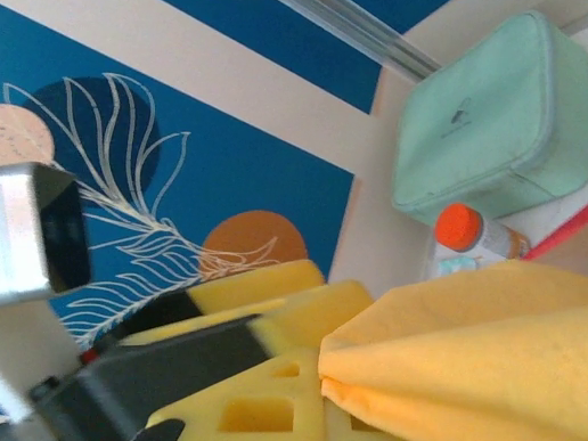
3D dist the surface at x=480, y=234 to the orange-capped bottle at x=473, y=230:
1.0 cm
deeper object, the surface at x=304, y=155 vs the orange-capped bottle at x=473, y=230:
the surface at x=304, y=155
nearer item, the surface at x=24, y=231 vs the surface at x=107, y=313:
the surface at x=24, y=231
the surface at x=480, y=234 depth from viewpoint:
48.3 cm
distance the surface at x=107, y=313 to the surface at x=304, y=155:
33.6 cm
